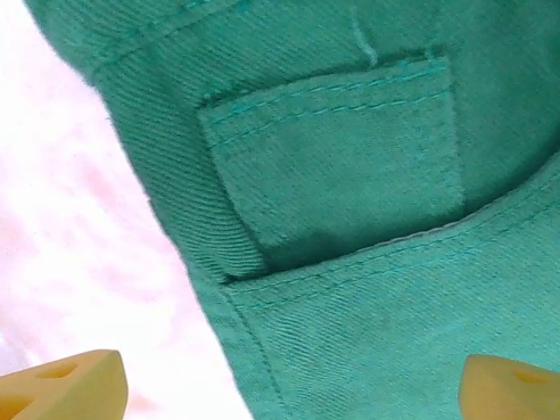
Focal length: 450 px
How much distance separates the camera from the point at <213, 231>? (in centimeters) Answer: 12.1 cm
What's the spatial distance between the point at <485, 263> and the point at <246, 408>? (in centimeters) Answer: 9.4 cm
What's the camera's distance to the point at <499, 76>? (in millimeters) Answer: 98 mm
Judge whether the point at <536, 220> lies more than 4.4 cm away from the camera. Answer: yep
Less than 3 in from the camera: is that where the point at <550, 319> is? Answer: nope
